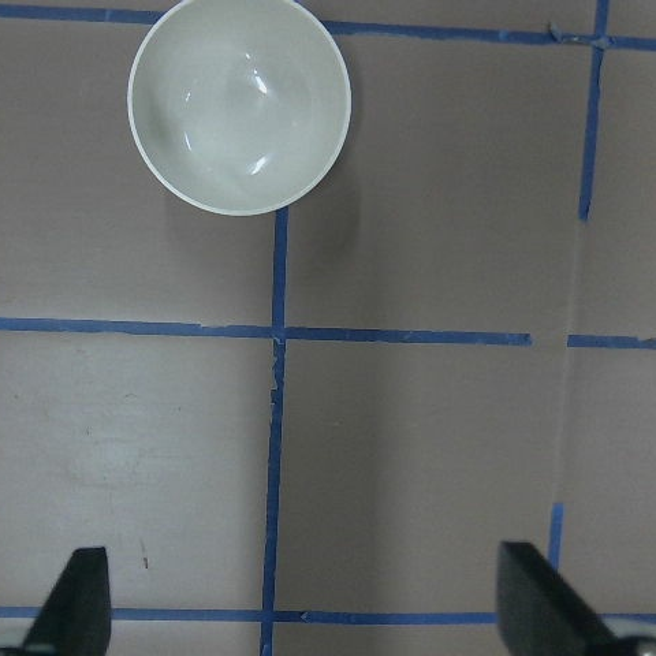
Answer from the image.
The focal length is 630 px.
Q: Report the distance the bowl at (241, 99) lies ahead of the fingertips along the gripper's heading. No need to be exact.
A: 35 cm
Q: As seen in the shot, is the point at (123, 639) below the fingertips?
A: yes
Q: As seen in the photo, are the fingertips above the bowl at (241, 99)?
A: no
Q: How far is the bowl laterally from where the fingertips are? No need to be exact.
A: left by 2 cm
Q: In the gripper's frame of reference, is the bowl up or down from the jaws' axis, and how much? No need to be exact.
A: up by 20 cm
